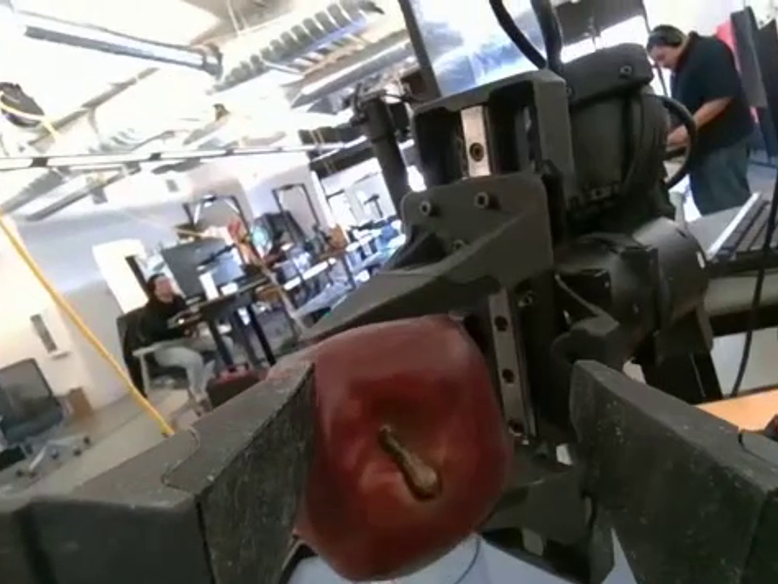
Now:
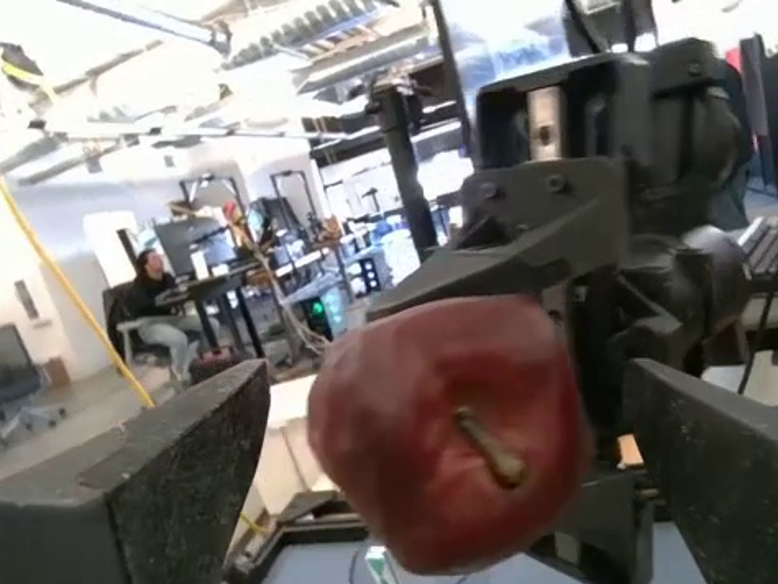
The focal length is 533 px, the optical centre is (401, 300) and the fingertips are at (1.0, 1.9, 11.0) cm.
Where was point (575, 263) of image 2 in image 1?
[502, 277]
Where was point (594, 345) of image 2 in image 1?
[541, 348]
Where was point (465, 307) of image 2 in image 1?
[385, 331]
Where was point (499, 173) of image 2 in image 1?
[435, 191]
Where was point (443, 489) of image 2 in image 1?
[365, 503]
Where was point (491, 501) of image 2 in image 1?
[408, 512]
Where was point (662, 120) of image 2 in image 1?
[597, 125]
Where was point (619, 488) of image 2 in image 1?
[565, 486]
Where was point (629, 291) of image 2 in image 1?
[569, 294]
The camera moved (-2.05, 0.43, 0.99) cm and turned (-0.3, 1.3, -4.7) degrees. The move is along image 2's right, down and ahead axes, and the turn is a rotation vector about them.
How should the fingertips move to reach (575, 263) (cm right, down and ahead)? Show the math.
Same point in image 1: (502, 277)
Lens distortion: small
With the camera's turn undone = (502, 277) rotated by (0.3, -1.3, 4.7) degrees = (491, 282)
Shift in x = 491 − 575 = -84 px
Pixels from centre = 491 − 401 = 90 px
Depth = (focal length × move right − pixels from centre × move ahead) / shift = (533 × (-2.05) − 90 × 0.99) / (-84) = (-1092.65 − 89.1) / (-84) = -1181.75 / (-84) = 14.1 cm
Right of the camera = (x − centre x) × depth / focal length = (575 − 401) × 14.1 / 533 = 4.6 cm
Down from the camera = (y − centre y) × depth / focal length = (263 − 300) × 14.1 / 533 = -1.0 cm
From the fingertips = (right, down, depth) − fingertips = (4.6, -1.0, 14.1) − (1.0, 1.9, 11.0) = (3.6, -2.9, 3.1) cm
Between the fingers? no
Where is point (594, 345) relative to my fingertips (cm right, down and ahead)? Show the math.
Same point in image 1: (541, 348)
Lens distortion: small
With the camera's turn undone = (541, 348) rotated by (0.3, -1.3, 4.7) degrees = (524, 356)
Shift in x = 524 − 594 = -70 px
Pixels from centre = 524 − 401 = 123 px
Depth = (focal length × move right − pixels from centre × move ahead) / shift = (533 × (-2.05) − 123 × 0.99) / (-70) = (-1092.65 − 121.77) / (-70) = -1214.42 / (-70) = 17.3 cm
Right of the camera = (x − centre x) × depth / focal length = (594 − 401) × 17.3 / 533 = 6.3 cm
Down from the camera = (y − centre y) × depth / focal length = (345 − 300) × 17.3 / 533 = 1.5 cm
From the fingertips = (right, down, depth) − fingertips = (6.3, 1.5, 17.3) − (1.0, 1.9, 11.0) = (5.3, -0.4, 6.3) cm
Between the fingers? no
